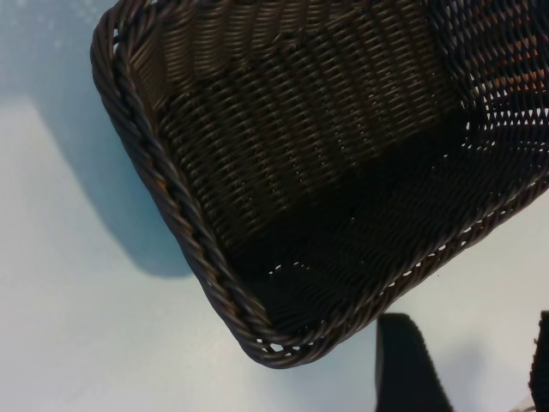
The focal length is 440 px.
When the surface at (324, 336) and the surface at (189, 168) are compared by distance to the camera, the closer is the surface at (324, 336).
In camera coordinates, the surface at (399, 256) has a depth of 10 inches.
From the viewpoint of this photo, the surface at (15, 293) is 10 inches away.
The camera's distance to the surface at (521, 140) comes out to 12 inches.
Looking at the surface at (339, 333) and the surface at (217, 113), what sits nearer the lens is the surface at (339, 333).
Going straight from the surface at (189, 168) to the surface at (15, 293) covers 5 inches.
